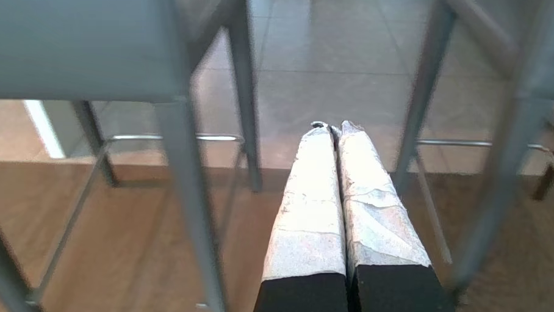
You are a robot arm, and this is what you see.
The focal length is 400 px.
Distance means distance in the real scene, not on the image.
Measure how far the point at (93, 211) and the point at (236, 280) are from each other. No need to be exact. Spell it out.

forty-three centimetres

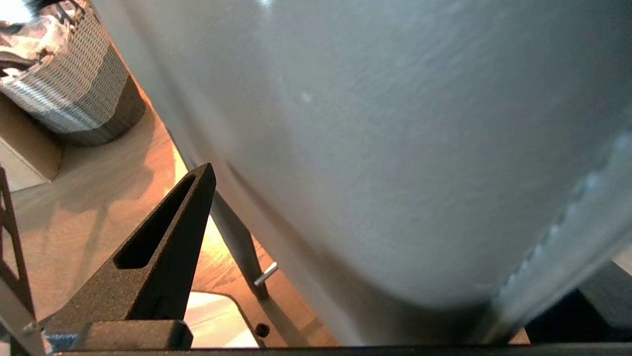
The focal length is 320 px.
Measure how far the point at (55, 41) and the point at (59, 226) are from each other. No need to be exact. Spell it out.

fifty-six centimetres

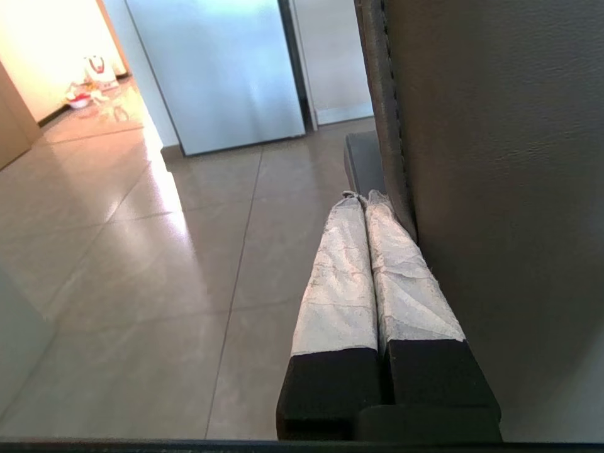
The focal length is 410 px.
Measure how far the point at (239, 44) and the point at (121, 349) are from each other. No need to be exact. Spell it out.

one hundred thirty centimetres

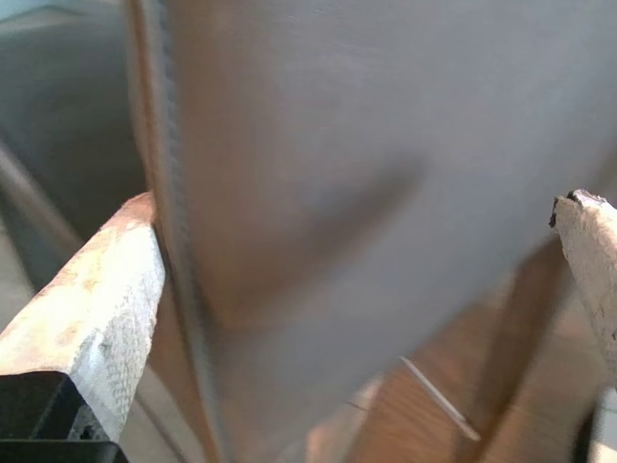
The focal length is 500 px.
Measure how far the point at (378, 399) and the point at (472, 372) are from each other. No need to be exact. Spell it out.

eighteen centimetres

